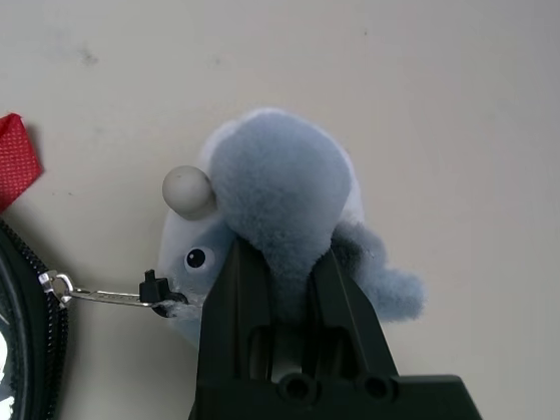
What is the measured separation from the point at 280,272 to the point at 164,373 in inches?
3.15

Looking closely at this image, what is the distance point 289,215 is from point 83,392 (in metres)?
0.11

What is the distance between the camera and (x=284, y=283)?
0.362ft

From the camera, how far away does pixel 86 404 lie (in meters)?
0.14

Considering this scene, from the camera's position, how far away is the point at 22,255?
134 mm

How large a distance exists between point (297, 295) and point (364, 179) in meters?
0.10

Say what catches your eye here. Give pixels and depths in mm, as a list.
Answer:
- plush toy [278,187]: 115 mm

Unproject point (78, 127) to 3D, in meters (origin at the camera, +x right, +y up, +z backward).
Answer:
(-0.079, 0.032, -0.151)

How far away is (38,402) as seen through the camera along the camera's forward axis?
13.0 centimetres

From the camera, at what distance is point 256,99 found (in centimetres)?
18.1

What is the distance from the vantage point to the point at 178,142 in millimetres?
166

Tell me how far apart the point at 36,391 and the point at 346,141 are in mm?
165

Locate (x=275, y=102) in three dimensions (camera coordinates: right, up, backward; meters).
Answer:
(-0.002, 0.050, -0.185)

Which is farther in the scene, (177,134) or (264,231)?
(177,134)

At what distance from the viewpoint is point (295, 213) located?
11.3 cm

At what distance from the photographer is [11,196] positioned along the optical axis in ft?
0.47
